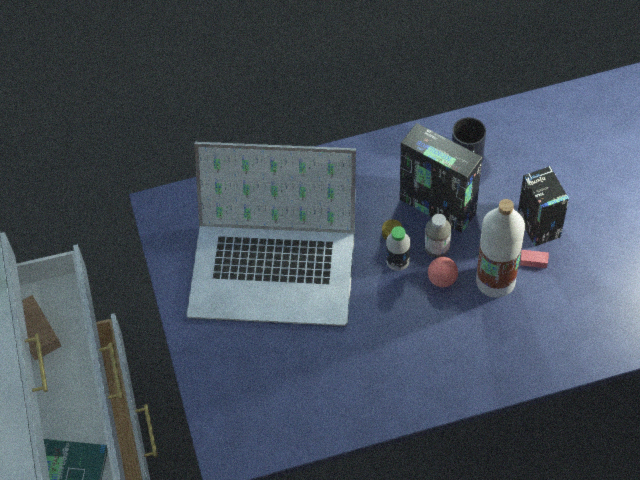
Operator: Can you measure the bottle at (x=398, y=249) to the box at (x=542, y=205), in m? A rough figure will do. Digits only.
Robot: 0.3
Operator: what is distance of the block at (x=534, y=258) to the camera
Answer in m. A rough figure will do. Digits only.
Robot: 3.1
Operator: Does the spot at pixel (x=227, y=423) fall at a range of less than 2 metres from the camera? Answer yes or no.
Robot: No
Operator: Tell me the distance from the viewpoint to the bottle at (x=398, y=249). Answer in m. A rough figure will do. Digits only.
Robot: 3.1
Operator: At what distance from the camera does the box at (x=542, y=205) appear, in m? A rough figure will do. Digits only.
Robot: 3.0
